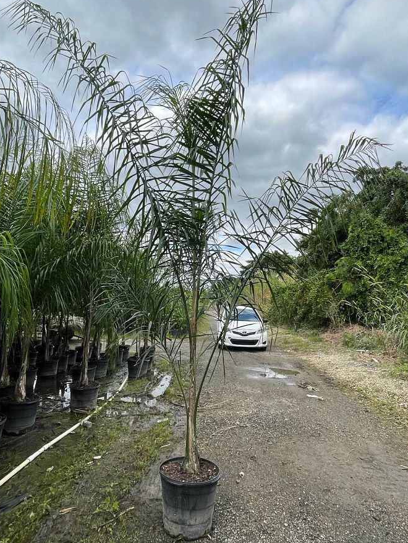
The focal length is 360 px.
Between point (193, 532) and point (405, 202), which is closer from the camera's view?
point (193, 532)

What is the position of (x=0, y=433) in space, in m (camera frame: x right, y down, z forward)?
(-1.88, 1.50, 3.24)

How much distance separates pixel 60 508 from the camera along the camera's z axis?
249 centimetres

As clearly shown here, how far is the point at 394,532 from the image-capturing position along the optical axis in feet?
7.78

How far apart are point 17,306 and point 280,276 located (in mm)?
1961

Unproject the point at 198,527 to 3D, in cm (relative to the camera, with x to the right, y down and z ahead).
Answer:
(-4, 164, 223)

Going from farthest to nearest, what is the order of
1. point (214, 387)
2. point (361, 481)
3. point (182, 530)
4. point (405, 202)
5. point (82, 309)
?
point (405, 202), point (214, 387), point (82, 309), point (361, 481), point (182, 530)

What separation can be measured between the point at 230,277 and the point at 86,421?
2831 millimetres

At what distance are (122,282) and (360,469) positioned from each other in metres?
2.76

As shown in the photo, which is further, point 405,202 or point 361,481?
point 405,202

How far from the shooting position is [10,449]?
134 inches

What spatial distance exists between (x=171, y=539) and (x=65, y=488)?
1022 mm

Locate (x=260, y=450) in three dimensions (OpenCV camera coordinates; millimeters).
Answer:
(575, 1827, 3577)

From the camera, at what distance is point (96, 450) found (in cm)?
344

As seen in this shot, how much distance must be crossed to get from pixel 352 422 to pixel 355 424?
0.07 m

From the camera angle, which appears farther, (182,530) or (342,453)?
(342,453)

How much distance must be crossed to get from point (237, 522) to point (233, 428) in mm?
1717

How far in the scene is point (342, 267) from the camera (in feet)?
38.4

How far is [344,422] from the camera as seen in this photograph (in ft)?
14.6

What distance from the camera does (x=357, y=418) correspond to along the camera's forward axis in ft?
15.1

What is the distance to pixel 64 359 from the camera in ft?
20.9

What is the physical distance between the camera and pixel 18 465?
10.0 ft

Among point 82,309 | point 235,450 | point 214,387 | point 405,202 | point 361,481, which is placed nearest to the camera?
point 361,481
